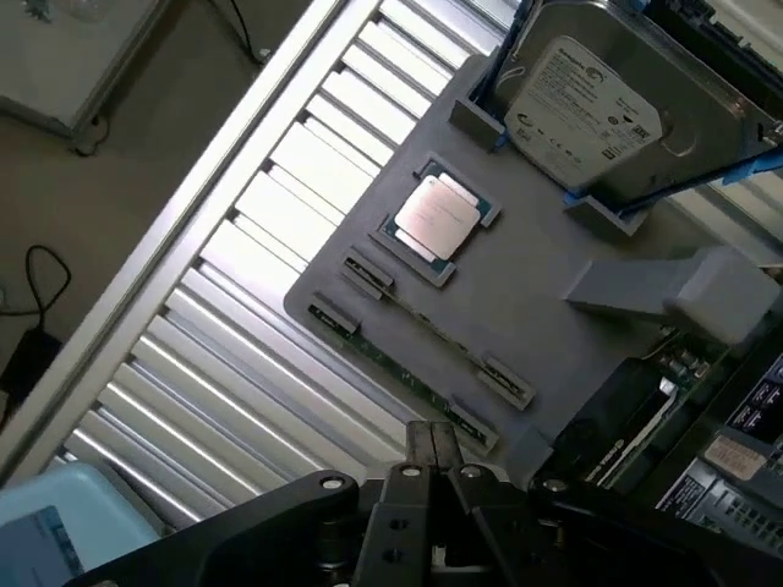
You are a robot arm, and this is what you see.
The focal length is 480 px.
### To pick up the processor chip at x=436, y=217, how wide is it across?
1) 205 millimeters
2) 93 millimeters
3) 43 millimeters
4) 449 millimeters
3

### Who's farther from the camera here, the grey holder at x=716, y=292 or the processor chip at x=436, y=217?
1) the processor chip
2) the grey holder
1

